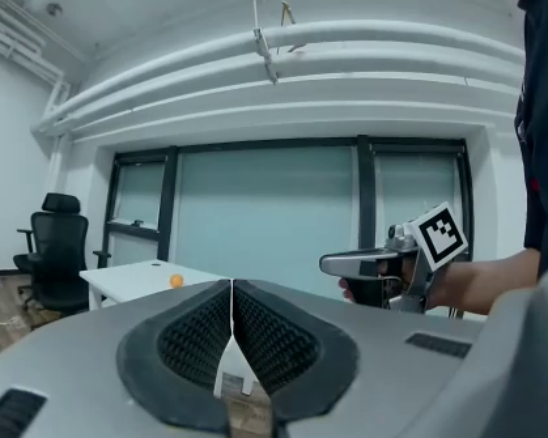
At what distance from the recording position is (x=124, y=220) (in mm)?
1914

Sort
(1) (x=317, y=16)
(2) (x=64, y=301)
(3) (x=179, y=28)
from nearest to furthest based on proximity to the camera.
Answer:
1. (2) (x=64, y=301)
2. (1) (x=317, y=16)
3. (3) (x=179, y=28)

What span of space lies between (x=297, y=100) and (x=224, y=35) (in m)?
0.977

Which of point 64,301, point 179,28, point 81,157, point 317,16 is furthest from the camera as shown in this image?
point 81,157

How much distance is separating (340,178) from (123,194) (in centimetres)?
234.7

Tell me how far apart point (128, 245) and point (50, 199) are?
0.993 meters

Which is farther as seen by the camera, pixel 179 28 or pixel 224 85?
pixel 179 28

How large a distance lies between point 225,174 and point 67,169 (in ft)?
7.591

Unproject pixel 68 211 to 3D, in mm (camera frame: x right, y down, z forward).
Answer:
(-1856, 16, 1227)

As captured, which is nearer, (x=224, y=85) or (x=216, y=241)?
(x=224, y=85)

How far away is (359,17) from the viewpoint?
1118mm

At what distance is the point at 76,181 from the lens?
1.652 metres

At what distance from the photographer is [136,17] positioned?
117.4cm

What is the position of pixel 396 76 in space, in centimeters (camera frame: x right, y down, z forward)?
(86.2, -87.8, 103.4)

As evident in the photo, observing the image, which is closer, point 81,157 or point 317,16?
point 317,16

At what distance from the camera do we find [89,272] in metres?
0.812

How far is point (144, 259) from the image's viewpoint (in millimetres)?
1848

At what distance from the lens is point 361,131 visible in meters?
1.359

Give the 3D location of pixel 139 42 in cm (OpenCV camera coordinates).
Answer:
(-155.4, -212.1, 142.5)

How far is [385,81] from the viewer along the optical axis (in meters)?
1.067

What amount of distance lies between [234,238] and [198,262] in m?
0.434

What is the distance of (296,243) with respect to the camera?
1.606 m

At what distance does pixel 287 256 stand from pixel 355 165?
89.6 cm
